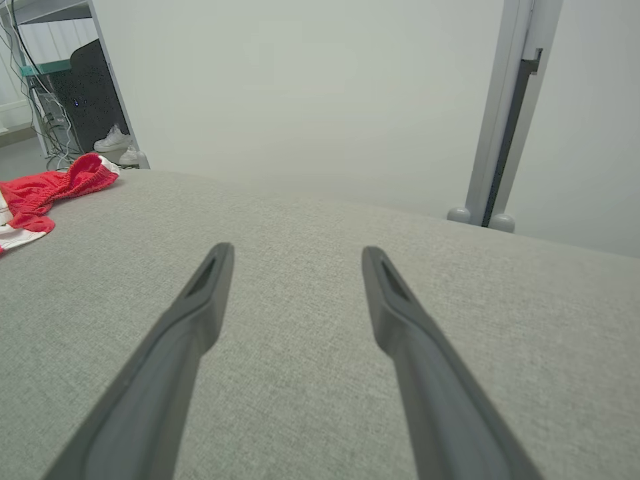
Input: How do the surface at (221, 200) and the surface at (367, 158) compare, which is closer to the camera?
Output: The surface at (221, 200) is in front.
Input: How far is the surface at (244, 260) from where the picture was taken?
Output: Around 284 mm.
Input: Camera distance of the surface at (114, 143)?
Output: Around 1735 mm.
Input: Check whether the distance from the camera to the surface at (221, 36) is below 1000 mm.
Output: Yes.
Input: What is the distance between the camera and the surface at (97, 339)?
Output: About 216 mm from the camera.
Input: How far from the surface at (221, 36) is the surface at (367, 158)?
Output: Estimated: 404 mm.
